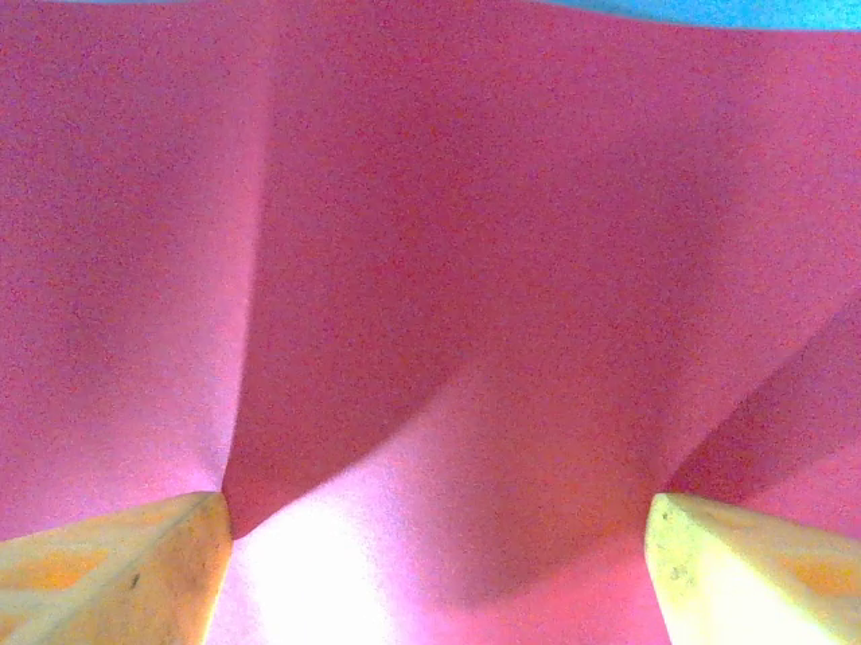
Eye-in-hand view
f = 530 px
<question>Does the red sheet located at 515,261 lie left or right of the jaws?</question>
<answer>Right.</answer>
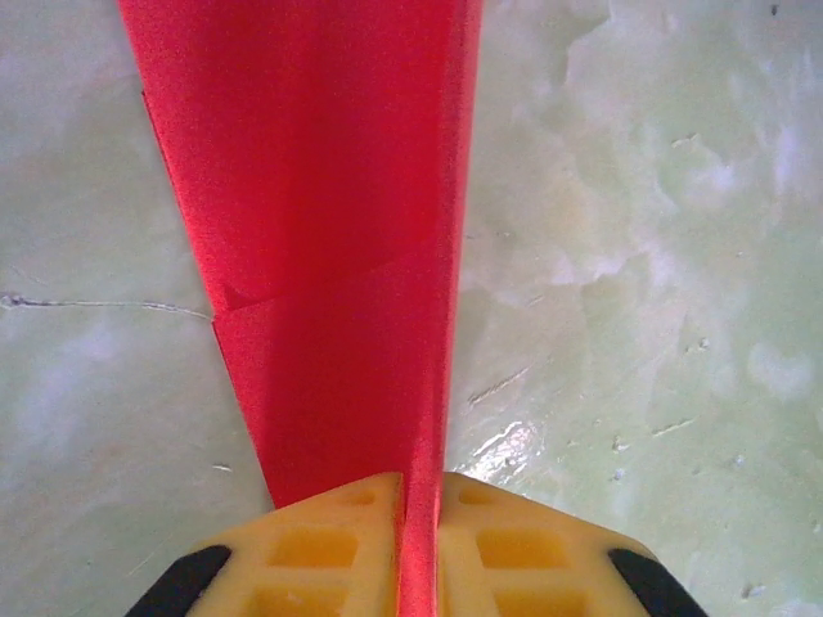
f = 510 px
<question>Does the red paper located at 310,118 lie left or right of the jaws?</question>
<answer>Left.</answer>
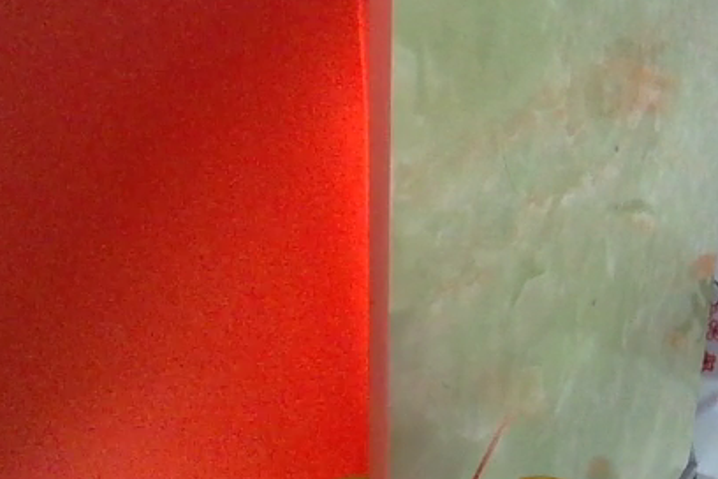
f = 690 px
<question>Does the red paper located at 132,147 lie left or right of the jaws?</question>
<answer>Left.</answer>
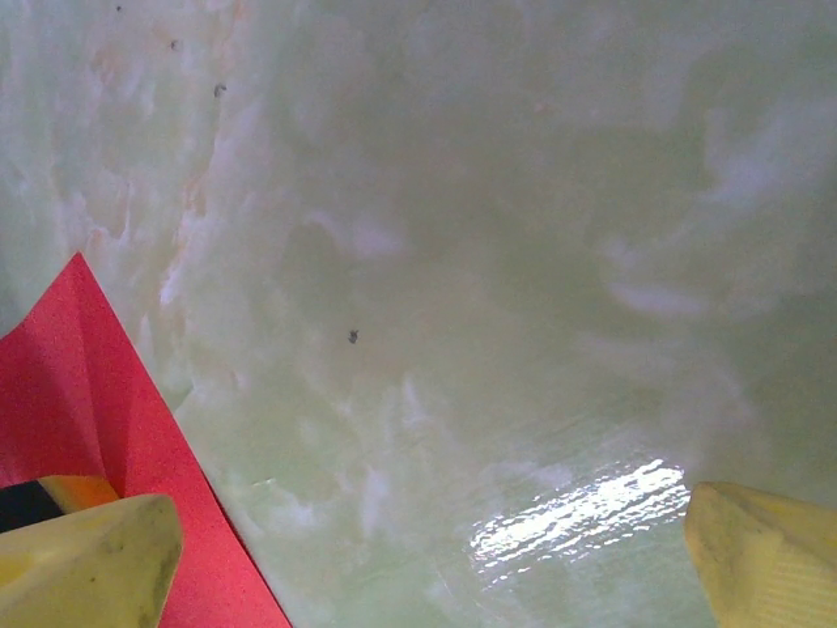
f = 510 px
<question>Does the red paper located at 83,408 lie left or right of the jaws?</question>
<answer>Left.</answer>
